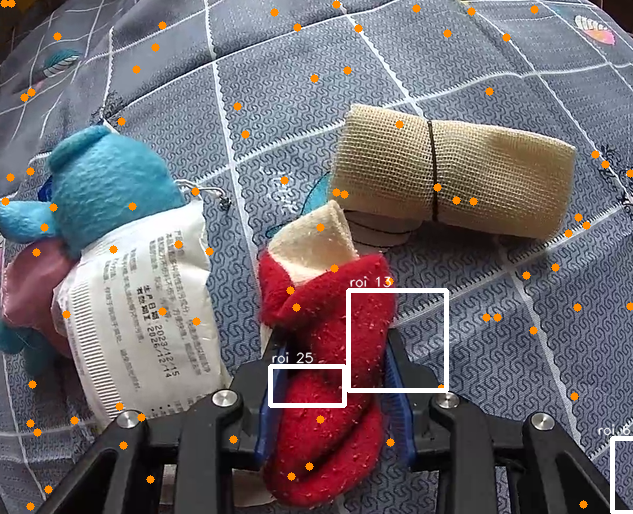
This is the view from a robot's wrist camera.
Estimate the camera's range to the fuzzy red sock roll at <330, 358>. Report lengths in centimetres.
9.8
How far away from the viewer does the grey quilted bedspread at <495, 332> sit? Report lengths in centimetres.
11.9
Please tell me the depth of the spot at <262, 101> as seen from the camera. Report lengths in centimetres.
18.2
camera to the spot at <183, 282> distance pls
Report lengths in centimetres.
9.8
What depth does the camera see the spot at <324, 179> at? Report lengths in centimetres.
15.6
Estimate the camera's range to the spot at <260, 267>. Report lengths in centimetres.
11.8
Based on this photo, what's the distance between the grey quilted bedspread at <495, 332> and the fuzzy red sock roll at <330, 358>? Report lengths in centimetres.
7.3
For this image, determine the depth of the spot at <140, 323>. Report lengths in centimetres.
9.2
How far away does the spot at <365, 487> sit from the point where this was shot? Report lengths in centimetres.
10.6
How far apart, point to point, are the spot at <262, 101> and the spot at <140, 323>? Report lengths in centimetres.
14.9
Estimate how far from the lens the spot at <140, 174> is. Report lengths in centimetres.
11.7
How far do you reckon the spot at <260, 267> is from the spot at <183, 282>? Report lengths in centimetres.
3.0
